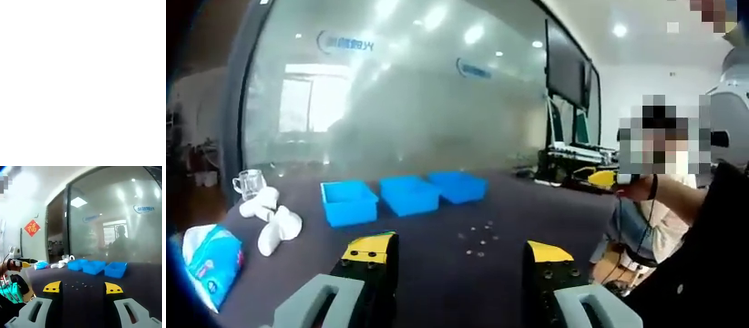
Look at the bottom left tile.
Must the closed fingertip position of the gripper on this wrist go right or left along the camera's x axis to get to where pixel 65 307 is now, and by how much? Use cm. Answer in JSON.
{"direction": "left", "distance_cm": 7.0}

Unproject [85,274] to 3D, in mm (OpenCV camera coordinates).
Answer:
(28, 179, 437)

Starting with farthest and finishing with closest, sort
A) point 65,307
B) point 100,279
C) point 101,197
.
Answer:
point 101,197
point 100,279
point 65,307

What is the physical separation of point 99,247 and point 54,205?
1.54 metres

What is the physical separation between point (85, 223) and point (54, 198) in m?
1.31

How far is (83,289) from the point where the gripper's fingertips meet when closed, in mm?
192

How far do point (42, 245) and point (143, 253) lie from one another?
1967 mm

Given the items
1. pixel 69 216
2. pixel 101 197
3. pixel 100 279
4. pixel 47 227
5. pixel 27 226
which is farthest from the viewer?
pixel 47 227

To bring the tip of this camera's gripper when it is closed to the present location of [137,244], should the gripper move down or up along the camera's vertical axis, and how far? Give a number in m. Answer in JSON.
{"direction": "up", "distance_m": 0.085}

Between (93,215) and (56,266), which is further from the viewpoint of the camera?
(93,215)

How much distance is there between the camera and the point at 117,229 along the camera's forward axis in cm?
62.8

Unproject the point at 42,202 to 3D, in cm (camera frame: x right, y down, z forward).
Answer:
(-113.5, -128.4, 156.9)

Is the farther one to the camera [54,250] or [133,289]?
[54,250]

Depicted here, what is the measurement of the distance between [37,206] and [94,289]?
7.228 feet

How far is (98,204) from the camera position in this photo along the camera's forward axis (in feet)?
2.40

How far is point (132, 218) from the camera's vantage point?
1.670 ft

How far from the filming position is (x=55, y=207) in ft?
4.84

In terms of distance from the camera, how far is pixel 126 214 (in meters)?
0.55

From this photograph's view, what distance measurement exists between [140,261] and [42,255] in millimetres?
1944

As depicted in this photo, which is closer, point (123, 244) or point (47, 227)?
point (123, 244)

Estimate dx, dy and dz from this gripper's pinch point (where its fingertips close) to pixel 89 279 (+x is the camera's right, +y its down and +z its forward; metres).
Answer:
(0.025, 0.121, 0.238)

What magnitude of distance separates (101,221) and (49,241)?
144.5 centimetres

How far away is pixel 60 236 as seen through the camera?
4.543 feet

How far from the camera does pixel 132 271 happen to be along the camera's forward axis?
0.36 m

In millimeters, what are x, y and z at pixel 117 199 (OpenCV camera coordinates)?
(386, -516, 576)

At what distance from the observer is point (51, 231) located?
1620 mm

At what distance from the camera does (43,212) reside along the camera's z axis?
5.373 ft
